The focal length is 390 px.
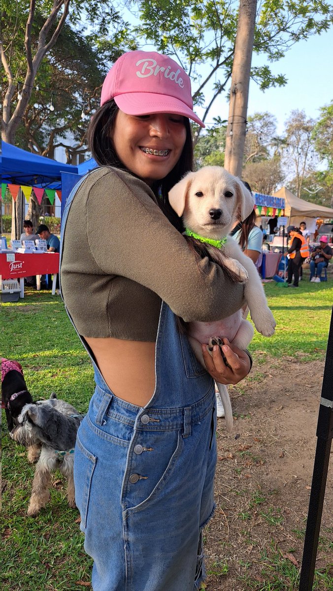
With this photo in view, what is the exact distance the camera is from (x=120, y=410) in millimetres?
1160

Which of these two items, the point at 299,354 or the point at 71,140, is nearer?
the point at 299,354

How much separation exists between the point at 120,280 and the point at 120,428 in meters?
0.44

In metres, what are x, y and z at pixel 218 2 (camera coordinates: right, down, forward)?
(1.29, -7.21, 9.49)

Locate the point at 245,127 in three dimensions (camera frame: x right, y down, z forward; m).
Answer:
(0.83, -1.77, 4.06)

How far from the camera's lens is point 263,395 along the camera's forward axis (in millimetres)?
4828

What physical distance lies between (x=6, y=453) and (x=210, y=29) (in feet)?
38.2

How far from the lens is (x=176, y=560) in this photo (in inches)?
49.1

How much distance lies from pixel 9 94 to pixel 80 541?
10978 mm

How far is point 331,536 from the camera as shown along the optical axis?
2.76 m

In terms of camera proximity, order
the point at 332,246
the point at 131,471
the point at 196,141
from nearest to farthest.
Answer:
the point at 131,471
the point at 196,141
the point at 332,246

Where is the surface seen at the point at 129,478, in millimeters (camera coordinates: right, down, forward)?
(-109, 534, 1126)

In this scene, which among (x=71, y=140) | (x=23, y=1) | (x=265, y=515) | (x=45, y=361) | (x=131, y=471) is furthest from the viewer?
(x=71, y=140)

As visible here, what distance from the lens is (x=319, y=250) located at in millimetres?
15570

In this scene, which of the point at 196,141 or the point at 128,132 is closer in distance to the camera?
the point at 128,132

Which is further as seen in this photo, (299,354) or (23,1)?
(23,1)

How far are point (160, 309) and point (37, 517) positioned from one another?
102 inches

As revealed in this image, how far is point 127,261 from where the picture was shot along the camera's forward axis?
987 mm

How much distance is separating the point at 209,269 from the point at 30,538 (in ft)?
8.68

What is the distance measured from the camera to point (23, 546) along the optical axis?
261 centimetres

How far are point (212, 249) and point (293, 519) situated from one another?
2521mm

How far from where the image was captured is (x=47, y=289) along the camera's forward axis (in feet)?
35.8

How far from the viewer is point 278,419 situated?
4281 millimetres
